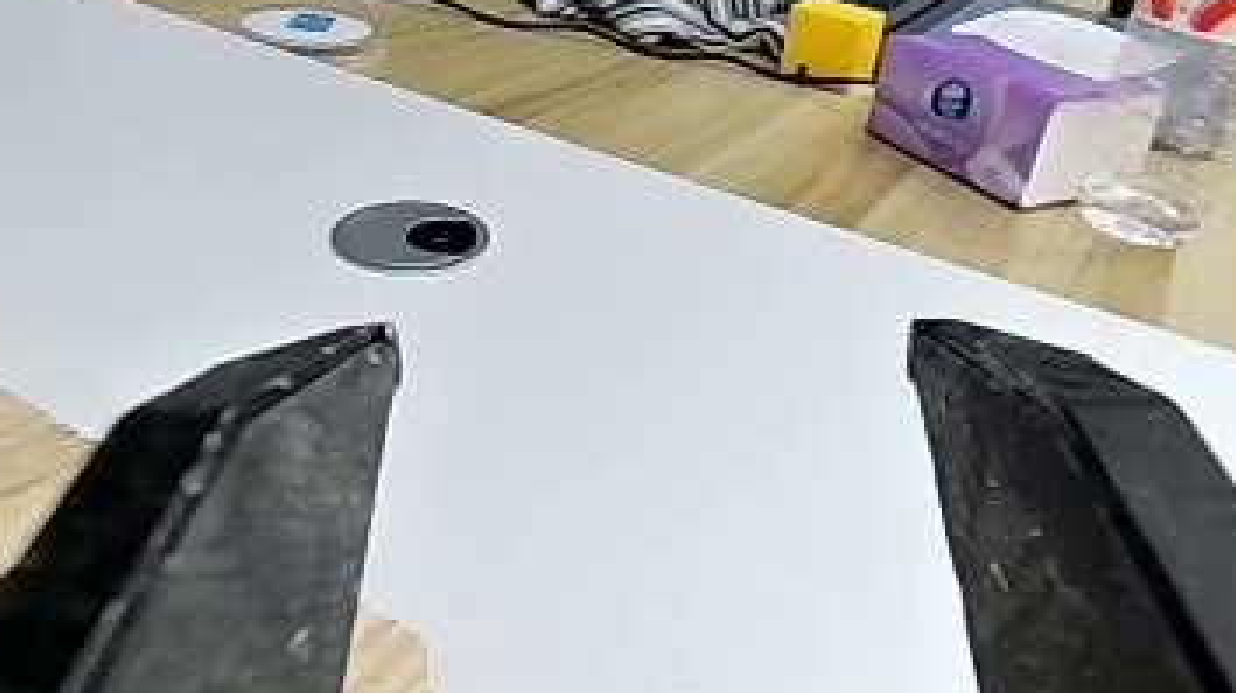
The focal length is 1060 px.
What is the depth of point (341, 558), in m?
0.09
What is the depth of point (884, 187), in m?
0.56
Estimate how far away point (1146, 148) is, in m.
0.50
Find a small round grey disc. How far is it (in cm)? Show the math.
Position in the image: (393, 232)
Edge pixels: (334, 236), (488, 236)
Apparent size = 488 - 334 = 154 px
Real size: about 6.0 cm
Distance = focal length * real size / apparent size = 1060 * 6.0 / 154 = 41.3 cm
